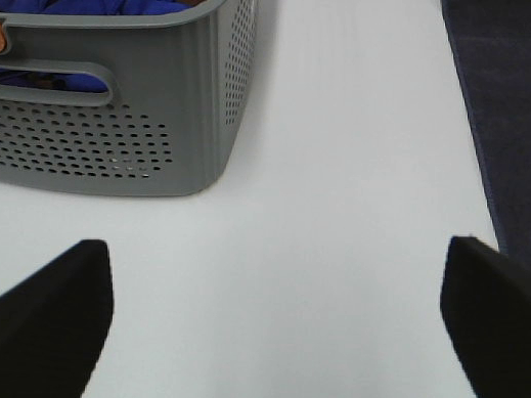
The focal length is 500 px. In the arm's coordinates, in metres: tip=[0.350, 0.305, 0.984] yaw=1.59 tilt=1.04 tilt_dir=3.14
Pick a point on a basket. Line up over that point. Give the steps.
Basket: at (158, 114)
Where the gripper would land: below the image
Error right in the image ~ -0.071 m
Error up in the image ~ 0.178 m
Image right, in the arm's axes = (cos(yaw), sin(yaw)) = (cos(1.59), sin(1.59)) = (-0.019, 1.000)
Image up, in the arm's axes = (-sin(yaw), cos(yaw)) = (-1.000, -0.019)
Move = error right * image right + error up * image up = -0.071 * (-0.019, 1.000) + 0.178 * (-1.000, -0.019) = (-0.177, -0.074) m
Target = tip + move = (0.350, 0.305) + (-0.177, -0.074) = (0.173, 0.231) m
Distance to move = sqrt((-0.177)**2 + (-0.074)**2) = 0.192 m
Lined up before moving (within 0.02 m)? 0.192 >= 0.02, so no
